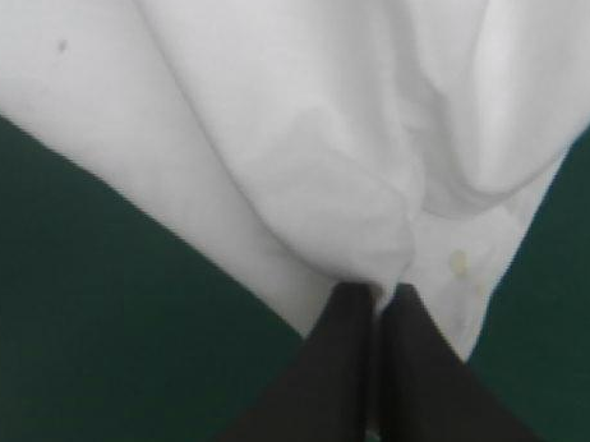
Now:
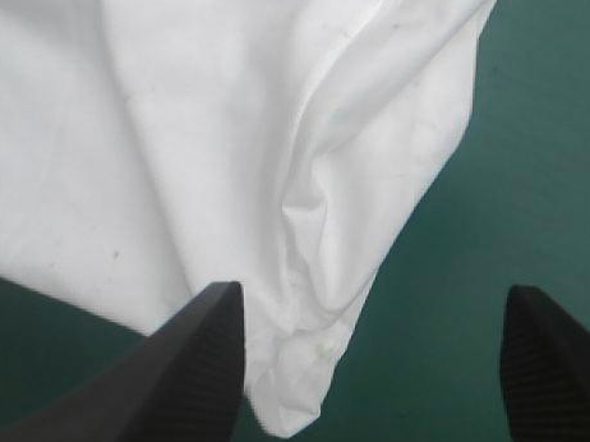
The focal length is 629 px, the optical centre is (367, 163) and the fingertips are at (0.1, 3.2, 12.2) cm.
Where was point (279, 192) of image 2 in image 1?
out of view
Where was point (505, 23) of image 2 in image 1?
out of view
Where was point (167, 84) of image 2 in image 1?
out of view
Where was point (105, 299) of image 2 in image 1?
[43, 120]
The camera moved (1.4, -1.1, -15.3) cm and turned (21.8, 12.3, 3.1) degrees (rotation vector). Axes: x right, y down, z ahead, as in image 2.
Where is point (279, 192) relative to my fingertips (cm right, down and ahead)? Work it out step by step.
Match in image 1: out of view, so can't triangulate
Depth: about 27.1 cm
Right of the camera = (x - centre x) * depth / focal length = (279 - 367) * 27.1 / 629 = -3.8 cm
Down from the camera = (y - centre y) * depth / focal length = (192 - 163) * 27.1 / 629 = 1.2 cm
From the fingertips = (right, down, depth) - fingertips = (-3.8, 1.2, 27.1) - (0.1, 3.2, 12.2) = (-3.9, -2.0, 14.9) cm
Between the fingers? no
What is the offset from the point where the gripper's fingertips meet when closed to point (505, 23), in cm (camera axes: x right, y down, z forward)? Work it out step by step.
Match in image 1: out of view, so can't triangulate
Depth: about 26.8 cm
Right of the camera = (x - centre x) * depth / focal length = (505 - 367) * 26.8 / 629 = 5.9 cm
Down from the camera = (y - centre y) * depth / focal length = (23 - 163) * 26.8 / 629 = -6.0 cm
From the fingertips = (right, down, depth) - fingertips = (5.9, -6.0, 26.8) - (0.1, 3.2, 12.2) = (5.8, -9.2, 14.6) cm
Between the fingers? no
